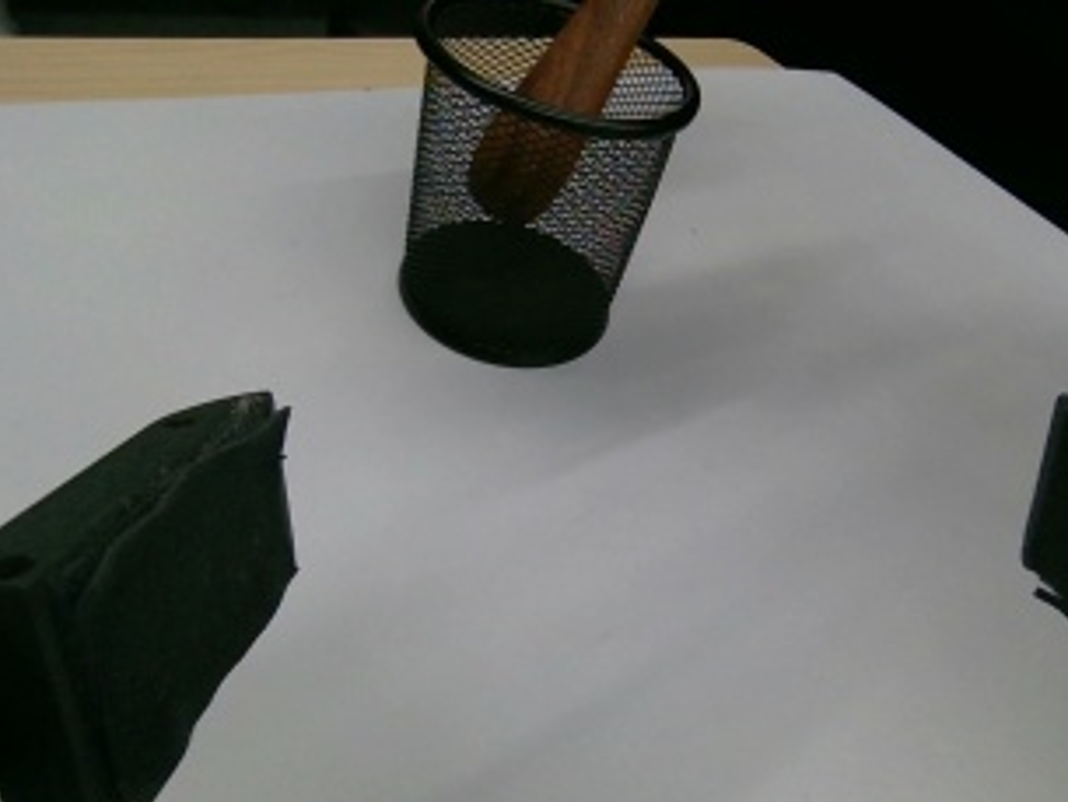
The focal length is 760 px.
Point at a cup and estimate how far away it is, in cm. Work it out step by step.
Position in the image: (509, 274)
Endpoints: (414, 175), (655, 192)
Size in pixels = sqrt((655 - 414)**2 + (192 - 175)**2) = 242 px
Real size ~ 7.7 cm
Distance = focal length * real size / size in pixels = 760 * 7.7 / 242 = 24.2 cm
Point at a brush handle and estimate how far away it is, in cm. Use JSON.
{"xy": [523, 162], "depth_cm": 21.9}
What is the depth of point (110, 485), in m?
0.07
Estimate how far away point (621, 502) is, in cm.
24.9
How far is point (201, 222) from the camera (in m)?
0.28
